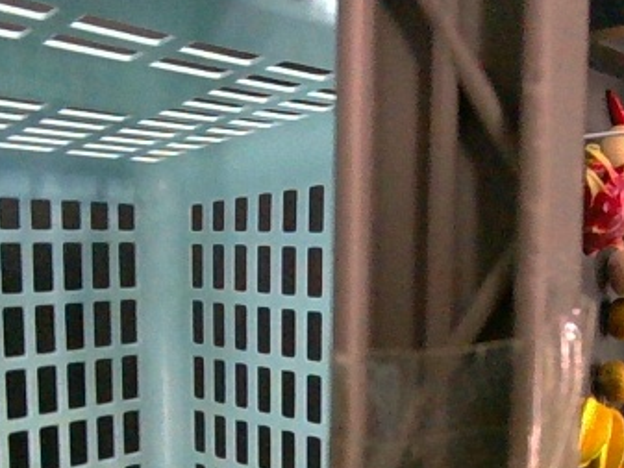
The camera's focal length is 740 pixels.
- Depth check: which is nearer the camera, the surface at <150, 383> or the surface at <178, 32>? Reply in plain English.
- The closer one is the surface at <178, 32>.
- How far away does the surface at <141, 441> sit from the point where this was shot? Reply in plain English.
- The camera is 36.8 cm from the surface at <141, 441>.
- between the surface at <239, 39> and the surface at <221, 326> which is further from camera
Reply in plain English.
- I think the surface at <221, 326>.
